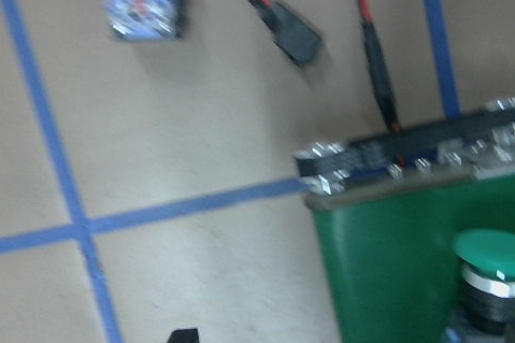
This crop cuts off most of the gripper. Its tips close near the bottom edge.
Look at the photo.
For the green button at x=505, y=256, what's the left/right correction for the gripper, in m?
Right 0.08 metres.
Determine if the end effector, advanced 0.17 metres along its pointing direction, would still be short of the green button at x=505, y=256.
No.
